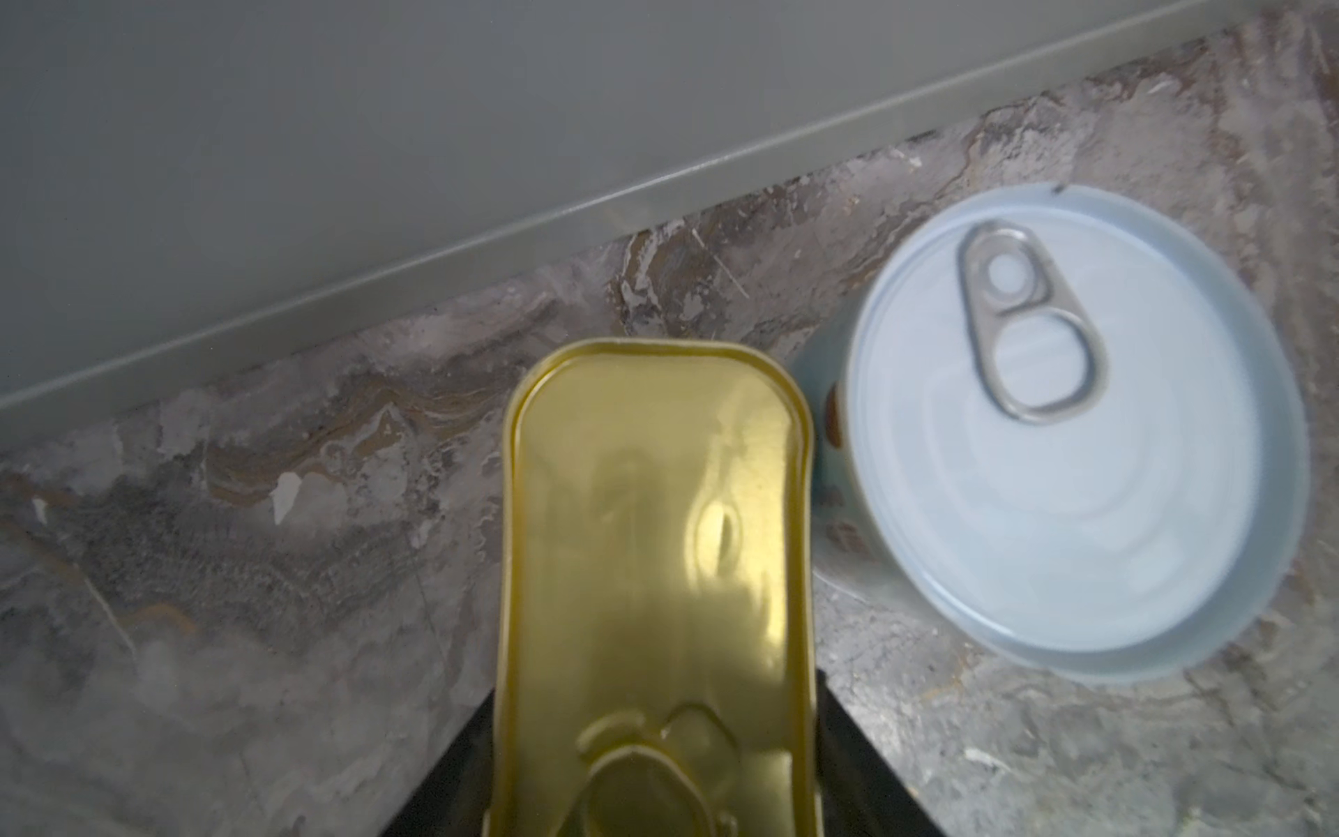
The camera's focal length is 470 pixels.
**Question:** Do you know how wide the pale pull-tab lid located at (1015, 286) is in m? Return JSON.
**Answer:** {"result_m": 0.020}

**Question:** how long the pale pull-tab lid located at (1015, 286) is in m? Return JSON.
**Answer:** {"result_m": 0.033}

**Question:** Estimate the true distance between the pale pull-tab lid located at (1015, 286) and the short white-lidded can located at (1062, 478). Give it in m. Return JSON.
**Answer:** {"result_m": 0.031}

**Question:** What depth would a depth sensor at the camera report for the pale pull-tab lid located at (1015, 286) in m? Return JSON.
**Answer:** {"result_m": 0.080}

